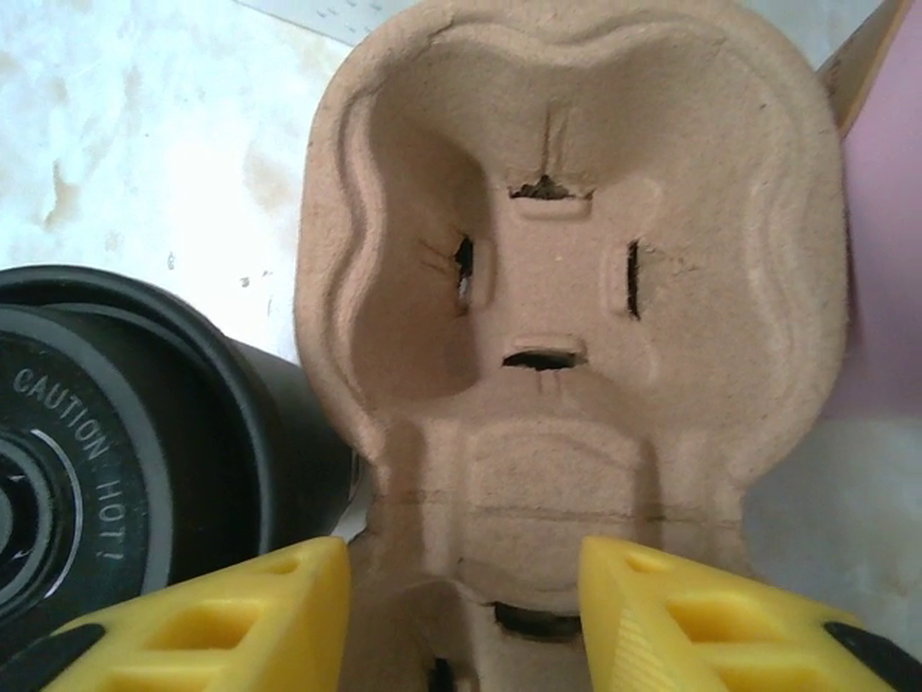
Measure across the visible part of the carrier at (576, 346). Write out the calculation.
Real span ≈ 10.2 cm
Endpoints: (297, 346), (843, 346)
Span in the image = 843 - 297 = 546 px
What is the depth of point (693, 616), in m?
0.07
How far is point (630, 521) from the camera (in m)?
0.10
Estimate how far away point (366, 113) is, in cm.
11.8
